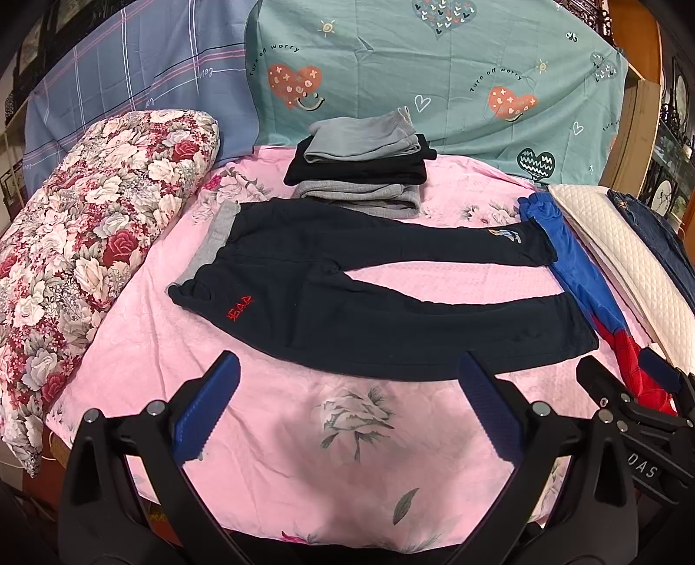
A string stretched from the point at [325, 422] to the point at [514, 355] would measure 25.0 cm.
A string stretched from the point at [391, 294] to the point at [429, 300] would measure 6.0 cm.
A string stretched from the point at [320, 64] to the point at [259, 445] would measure 75.2 cm.
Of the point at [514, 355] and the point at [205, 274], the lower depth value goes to the point at [514, 355].
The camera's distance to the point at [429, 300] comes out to 37.0 cm.
